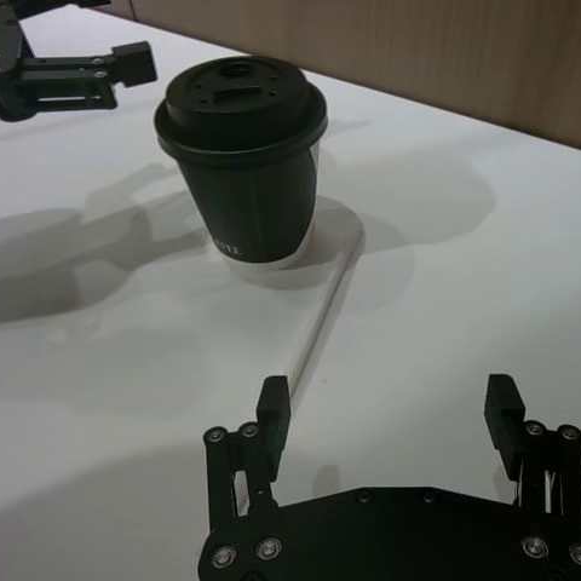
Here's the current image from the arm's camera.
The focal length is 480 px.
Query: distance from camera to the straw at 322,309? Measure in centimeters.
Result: approximately 28.8 centimeters
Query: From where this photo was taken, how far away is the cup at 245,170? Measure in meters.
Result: approximately 0.230 meters
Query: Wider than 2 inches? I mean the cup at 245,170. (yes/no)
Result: yes
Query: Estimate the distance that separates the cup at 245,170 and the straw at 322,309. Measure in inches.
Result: approximately 3.8 inches
